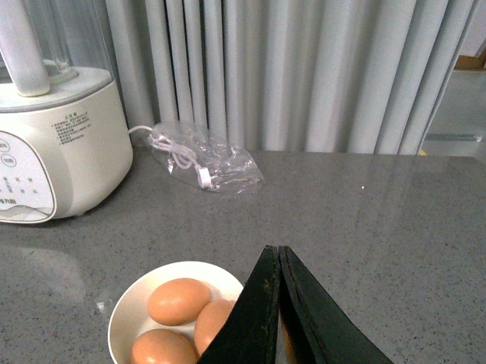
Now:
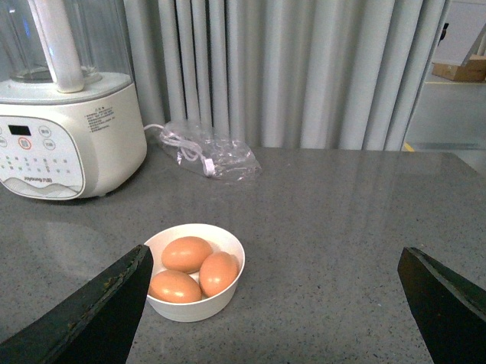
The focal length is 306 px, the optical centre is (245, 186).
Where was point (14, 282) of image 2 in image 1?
out of view
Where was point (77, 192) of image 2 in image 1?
[48, 214]
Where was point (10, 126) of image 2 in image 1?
out of view
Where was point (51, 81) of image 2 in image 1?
[10, 81]
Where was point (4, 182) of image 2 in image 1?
out of view
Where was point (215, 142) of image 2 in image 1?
[211, 150]
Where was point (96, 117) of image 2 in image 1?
[67, 126]
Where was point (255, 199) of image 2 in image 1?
[258, 217]
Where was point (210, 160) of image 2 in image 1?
[206, 170]
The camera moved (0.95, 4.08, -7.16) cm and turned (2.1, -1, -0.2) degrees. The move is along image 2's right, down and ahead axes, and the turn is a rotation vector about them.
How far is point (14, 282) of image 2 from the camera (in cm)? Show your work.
Same point in image 1: out of view, so can't triangulate
Depth ≈ 35.7 cm
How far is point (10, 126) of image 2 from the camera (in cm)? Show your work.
Same point in image 1: out of view, so can't triangulate
Depth ≈ 41.1 cm
